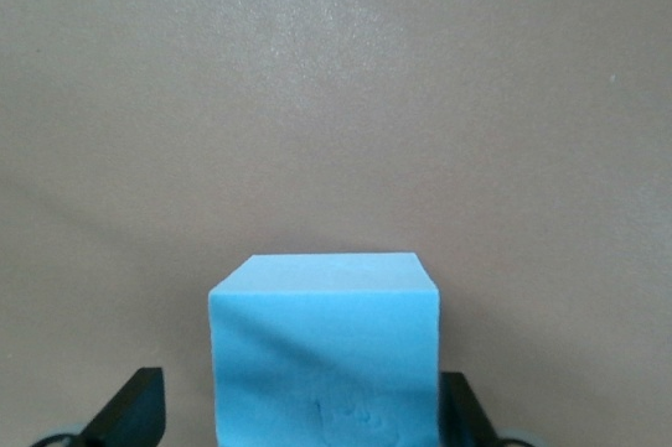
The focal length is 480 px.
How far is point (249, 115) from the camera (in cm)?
17.8
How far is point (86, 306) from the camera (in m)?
0.184
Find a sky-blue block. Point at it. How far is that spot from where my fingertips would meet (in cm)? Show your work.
Where the fingertips would meet: at (306, 381), depth ≈ 16.4 cm
Sky-blue block: at (325, 338), depth ≈ 12.2 cm
Forward = object depth - fingertip depth = 12.2 - 16.4 = -4.2 cm
Right of the fingertips ≈ 0.8 cm
Down from the fingertips ≈ -2.6 cm
Distance = sqrt(forward^2 + right^2 + down^2) = sqrt((-4.2)^2 + 0.8^2 + (-2.6)^2) = 5.0 cm
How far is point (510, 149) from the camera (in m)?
0.175
